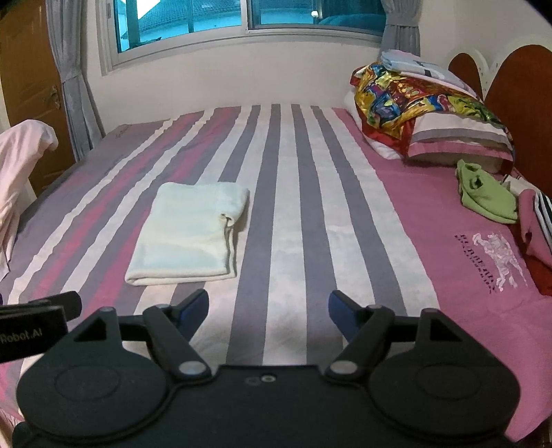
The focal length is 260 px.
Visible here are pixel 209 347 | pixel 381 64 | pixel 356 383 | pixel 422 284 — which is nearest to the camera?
pixel 356 383

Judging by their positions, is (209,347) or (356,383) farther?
(209,347)

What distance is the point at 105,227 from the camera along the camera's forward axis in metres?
0.517

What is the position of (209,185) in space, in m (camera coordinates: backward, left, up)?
(-0.569, 0.142, 0.112)

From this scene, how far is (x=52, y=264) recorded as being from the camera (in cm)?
42.6

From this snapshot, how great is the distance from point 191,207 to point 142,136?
32.21 inches

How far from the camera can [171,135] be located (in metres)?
0.995

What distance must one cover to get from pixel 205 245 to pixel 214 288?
8.4 centimetres

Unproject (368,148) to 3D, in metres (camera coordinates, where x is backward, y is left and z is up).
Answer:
(-0.781, -0.325, 0.288)

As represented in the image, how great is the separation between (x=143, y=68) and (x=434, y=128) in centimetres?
142.3

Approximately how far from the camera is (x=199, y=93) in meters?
1.206

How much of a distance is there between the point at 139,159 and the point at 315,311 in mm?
815

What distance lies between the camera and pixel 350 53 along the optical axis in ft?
3.402

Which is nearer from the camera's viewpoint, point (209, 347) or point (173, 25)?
point (209, 347)

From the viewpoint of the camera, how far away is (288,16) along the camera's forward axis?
1.015 meters

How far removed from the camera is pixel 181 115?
4.082 ft

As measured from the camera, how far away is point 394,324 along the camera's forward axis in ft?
0.266

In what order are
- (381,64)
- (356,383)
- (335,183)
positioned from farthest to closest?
1. (381,64)
2. (335,183)
3. (356,383)

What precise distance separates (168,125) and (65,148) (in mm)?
818

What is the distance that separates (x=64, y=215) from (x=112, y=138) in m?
0.717

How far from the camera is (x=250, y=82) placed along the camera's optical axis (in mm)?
1173

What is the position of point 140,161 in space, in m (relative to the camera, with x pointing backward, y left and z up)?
(-0.799, 0.464, 0.258)

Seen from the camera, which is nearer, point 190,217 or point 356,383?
point 356,383
